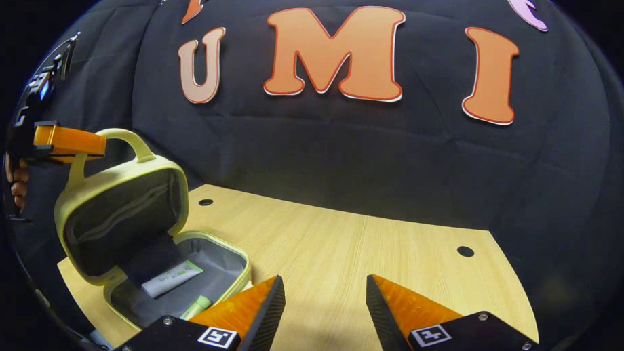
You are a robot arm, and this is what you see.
Q1. camera to the white tube distance pls
Use cm. Leave out the unit.
A1. 30.7

Q2. how far away is the spot at pixel (302, 251) from the camera in this shot
Use cm. Leave out the unit.
A2. 49.0

Q3. Measure how far the spot at pixel (247, 81) and the spot at pixel (486, 221) are from each other. Use cm. Leave out the unit.
A3. 85.9

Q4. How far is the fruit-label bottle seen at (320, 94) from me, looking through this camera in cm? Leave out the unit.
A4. Not in frame

Q5. Find the suitcase and give the pixel.
A5. (157, 248)

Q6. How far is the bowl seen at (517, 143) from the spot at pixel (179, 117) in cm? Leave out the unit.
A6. Not in this picture

